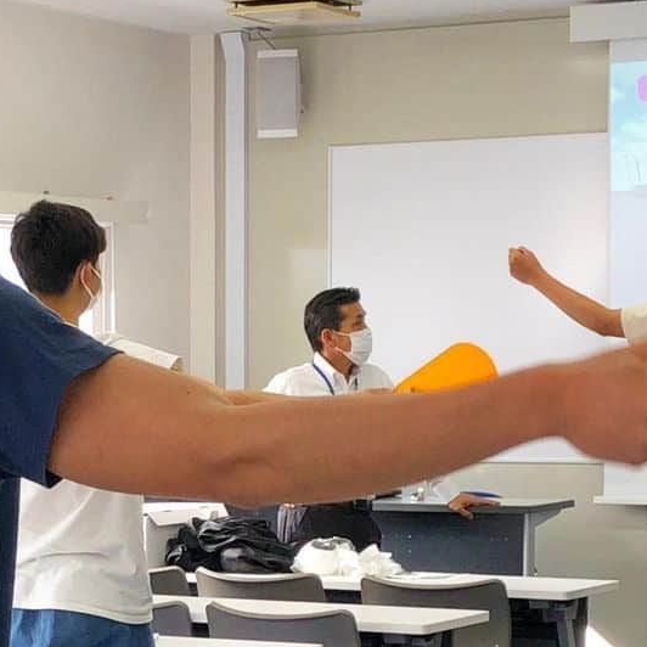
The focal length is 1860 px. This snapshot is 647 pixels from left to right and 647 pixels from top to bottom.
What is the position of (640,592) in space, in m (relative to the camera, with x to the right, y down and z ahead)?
(1.50, 1.27, 8.82)

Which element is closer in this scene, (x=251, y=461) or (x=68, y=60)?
(x=251, y=461)

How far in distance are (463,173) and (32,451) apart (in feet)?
26.6

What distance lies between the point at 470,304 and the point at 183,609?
368 cm

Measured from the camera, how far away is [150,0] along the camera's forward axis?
8.78 m

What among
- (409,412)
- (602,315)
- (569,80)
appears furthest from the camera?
(569,80)

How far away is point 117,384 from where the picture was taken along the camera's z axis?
3.73 ft

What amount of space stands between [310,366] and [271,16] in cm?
218

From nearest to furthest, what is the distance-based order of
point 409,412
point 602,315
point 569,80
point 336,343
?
point 409,412 < point 602,315 < point 336,343 < point 569,80

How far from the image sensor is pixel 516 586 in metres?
6.49

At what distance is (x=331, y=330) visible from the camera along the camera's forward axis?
7.55 meters

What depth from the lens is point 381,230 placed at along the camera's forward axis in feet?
30.7

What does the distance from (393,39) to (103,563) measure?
19.1 feet

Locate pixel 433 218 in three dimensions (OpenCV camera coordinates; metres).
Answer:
(0.54, -0.51, 9.19)

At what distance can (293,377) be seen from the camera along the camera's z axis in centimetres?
730

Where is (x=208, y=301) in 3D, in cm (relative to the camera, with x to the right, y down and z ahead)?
(-60, -12, 978)

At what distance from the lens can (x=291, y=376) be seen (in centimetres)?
731

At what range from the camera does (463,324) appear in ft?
29.8

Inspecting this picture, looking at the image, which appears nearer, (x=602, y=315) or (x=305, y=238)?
(x=602, y=315)

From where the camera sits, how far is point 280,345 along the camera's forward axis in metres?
9.70

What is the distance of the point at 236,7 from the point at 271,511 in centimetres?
245

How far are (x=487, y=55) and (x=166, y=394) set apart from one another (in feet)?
27.0

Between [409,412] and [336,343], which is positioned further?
[336,343]
